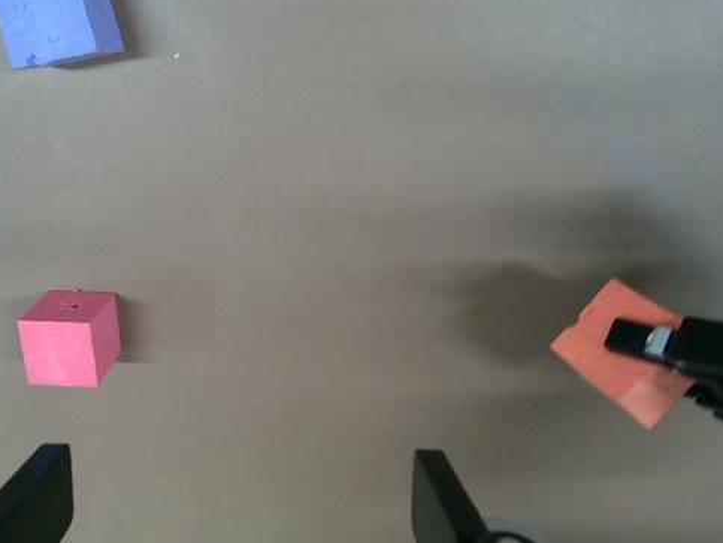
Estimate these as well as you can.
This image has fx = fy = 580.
<question>how much to nudge the hand left or right for the pinkish-red cube at <70, 344>
Use cm.</question>
<answer>15.6 cm left</answer>
<question>Robot self-check: advance 20 cm in gripper direction; still short of the pinkish-red cube at <70, 344>? Yes or no?</question>
<answer>yes</answer>
<question>teleop check: sideways distance from claw to the orange block at <644, 389>? Use cm.</question>
<answer>23.2 cm right</answer>
<question>Robot self-check: advance 10 cm in gripper direction; still short of the orange block at <644, 389>? Yes or no?</question>
<answer>yes</answer>
